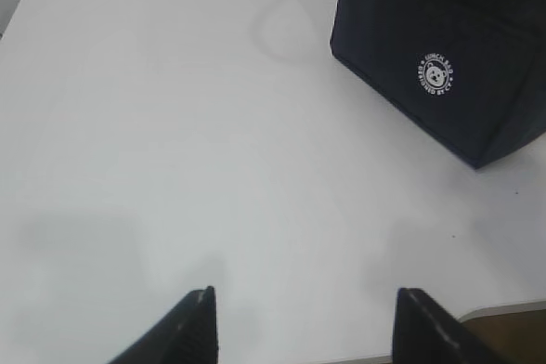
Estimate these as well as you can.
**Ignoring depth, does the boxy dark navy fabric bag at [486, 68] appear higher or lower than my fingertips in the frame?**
In the frame, the boxy dark navy fabric bag at [486, 68] appears higher than the fingertips.

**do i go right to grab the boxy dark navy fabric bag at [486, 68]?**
Yes

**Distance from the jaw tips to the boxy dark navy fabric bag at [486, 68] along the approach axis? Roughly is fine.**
It's 23 cm.

